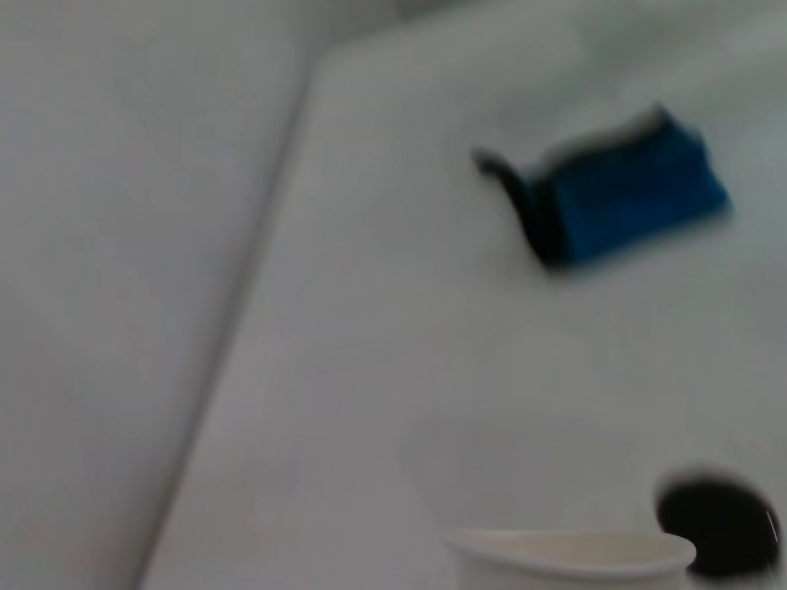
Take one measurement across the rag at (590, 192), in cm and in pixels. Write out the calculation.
True size ≈ 12.1 cm
Opposite edges: (517, 210), (709, 164)
Size in the image = sqrt((709 - 517)^2 + (210 - 164)^2) = 197 px
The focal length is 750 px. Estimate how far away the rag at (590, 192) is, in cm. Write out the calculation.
Distance from the camera = focal length * true size / size in the image = 750 * 12.1 / 197 = 46.1 cm
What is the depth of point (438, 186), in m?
0.59
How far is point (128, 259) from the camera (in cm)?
48.5
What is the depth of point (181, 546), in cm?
42.9
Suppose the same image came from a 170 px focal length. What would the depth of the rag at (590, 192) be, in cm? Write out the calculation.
Distance from the camera = focal length * true size / size in the image = 170 * 12.1 / 197 = 10.4 cm
